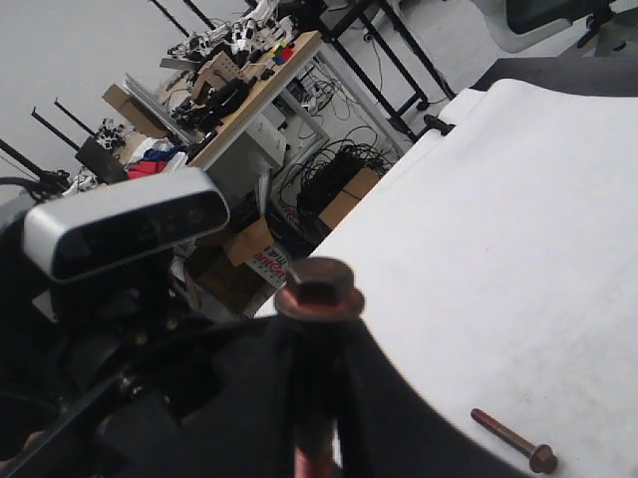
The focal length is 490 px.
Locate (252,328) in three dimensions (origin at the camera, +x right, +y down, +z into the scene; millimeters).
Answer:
(-28, 46, 204)

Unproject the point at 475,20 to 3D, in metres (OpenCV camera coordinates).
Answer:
(0.823, -1.057, 2.634)

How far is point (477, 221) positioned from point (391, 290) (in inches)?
4.94

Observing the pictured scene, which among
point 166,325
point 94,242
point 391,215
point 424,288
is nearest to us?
point 94,242

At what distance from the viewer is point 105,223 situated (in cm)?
17.5

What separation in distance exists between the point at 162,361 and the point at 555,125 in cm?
53.0

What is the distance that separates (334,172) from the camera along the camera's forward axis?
7.012 ft

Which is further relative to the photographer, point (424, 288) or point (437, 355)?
point (424, 288)

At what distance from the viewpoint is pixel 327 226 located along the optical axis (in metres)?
2.05

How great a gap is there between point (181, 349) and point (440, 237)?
0.44 m

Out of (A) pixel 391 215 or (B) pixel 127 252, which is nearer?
(B) pixel 127 252

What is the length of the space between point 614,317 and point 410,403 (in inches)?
14.55

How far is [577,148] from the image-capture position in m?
0.52

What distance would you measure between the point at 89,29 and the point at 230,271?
2.52 m

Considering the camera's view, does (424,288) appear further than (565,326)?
Yes

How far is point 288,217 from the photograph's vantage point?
211.0cm

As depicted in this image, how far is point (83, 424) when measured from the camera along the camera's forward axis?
0.17 metres

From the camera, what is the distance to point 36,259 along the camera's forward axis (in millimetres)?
176

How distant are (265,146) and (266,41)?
1.15m

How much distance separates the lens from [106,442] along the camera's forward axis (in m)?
0.15

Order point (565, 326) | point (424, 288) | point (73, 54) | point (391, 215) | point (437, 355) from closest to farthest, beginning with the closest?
1. point (565, 326)
2. point (437, 355)
3. point (424, 288)
4. point (391, 215)
5. point (73, 54)

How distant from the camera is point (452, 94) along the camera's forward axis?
2161mm

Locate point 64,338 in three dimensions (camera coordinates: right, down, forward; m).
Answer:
(-0.107, 0.050, 0.207)
